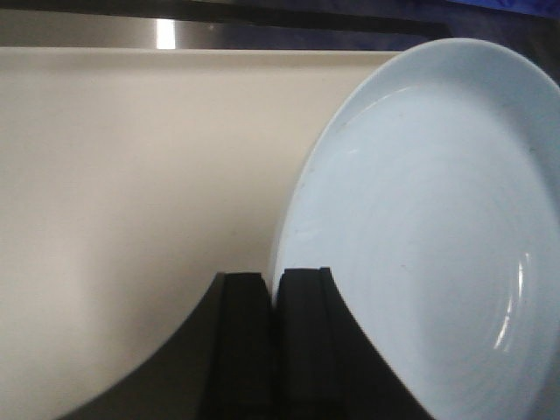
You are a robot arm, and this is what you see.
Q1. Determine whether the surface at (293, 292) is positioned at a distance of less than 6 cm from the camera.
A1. no

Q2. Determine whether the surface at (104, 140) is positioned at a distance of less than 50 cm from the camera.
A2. yes

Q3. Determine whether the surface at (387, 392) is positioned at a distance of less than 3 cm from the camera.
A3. no

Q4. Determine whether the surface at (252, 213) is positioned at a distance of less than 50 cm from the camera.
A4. yes

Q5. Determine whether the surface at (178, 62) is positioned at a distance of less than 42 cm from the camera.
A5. yes

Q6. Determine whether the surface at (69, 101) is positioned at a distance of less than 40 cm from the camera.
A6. yes

